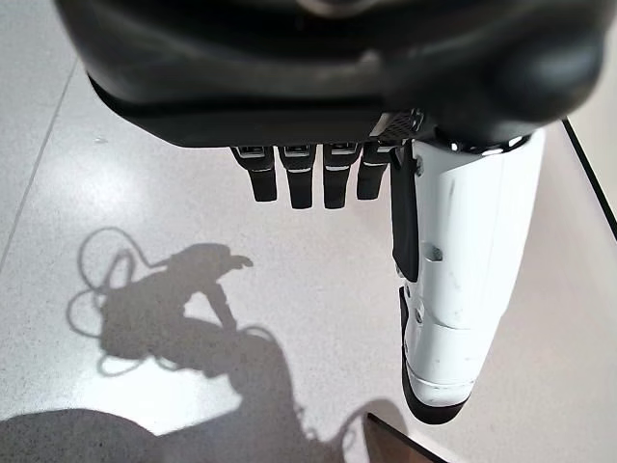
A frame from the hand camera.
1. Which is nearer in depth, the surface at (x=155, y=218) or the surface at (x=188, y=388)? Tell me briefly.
Looks like the surface at (x=188, y=388).
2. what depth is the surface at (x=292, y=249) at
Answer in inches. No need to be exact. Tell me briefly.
Close to 26 inches.
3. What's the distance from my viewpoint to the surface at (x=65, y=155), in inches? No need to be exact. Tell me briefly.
Looks like 22 inches.
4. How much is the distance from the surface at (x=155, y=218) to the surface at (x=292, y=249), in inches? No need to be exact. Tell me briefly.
My estimate is 11 inches.
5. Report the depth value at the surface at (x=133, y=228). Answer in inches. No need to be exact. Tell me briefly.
22 inches from the camera.
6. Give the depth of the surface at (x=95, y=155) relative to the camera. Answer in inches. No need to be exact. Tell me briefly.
I'd say 23 inches.
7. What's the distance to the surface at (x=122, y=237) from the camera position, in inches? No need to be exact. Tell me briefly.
Depth: 21 inches.
